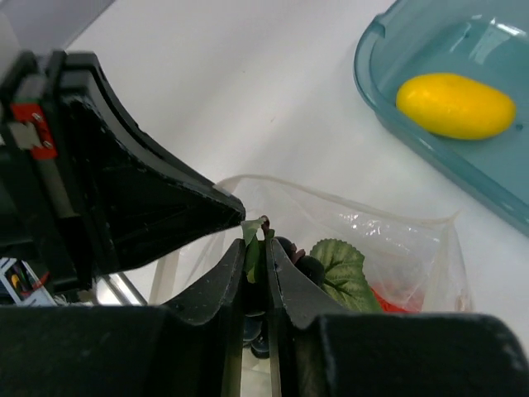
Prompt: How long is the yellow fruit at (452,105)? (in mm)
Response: 118 mm.

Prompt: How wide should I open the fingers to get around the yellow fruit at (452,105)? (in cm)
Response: Best guess: 6.1 cm.

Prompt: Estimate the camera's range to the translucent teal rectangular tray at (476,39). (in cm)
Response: The camera is 39.5 cm from the translucent teal rectangular tray at (476,39).

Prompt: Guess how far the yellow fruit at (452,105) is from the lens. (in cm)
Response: The camera is 32.4 cm from the yellow fruit at (452,105).

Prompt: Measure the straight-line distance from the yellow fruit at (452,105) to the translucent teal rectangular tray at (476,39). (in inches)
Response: I get 5.7 in.

